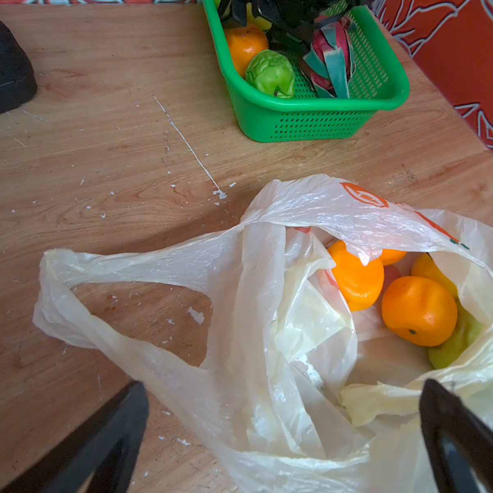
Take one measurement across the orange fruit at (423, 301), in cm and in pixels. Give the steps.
Physical size ≈ 6.7 cm
Edges: (406, 339), (433, 280)
Size in pixels = √((433 - 406)² + (339 - 280)²) = 65 px
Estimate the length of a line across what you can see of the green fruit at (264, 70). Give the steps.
Physical size ≈ 6.6 cm
Edges: (249, 65), (294, 80)
Size in pixels = √((294 - 249)² + (80 - 65)²) = 47 px
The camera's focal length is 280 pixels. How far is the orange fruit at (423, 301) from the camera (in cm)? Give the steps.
Distance from the camera = focal length · physical size / size in pixels = 280 · 6.7 / 65 = 28.9 cm
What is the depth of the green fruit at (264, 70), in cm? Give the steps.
Distance from the camera = focal length · physical size / size in pixels = 280 · 6.6 / 47 = 39.3 cm
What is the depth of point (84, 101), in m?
0.347
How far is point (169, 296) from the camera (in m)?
0.281
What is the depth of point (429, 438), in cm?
8.9
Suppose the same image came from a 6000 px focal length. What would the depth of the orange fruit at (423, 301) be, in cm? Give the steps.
Distance from the camera = focal length · physical size / size in pixels = 6000 · 6.7 / 65 = 618.5 cm
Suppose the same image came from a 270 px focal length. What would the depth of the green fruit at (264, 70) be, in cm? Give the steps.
Distance from the camera = focal length · physical size / size in pixels = 270 · 6.6 / 47 = 37.9 cm
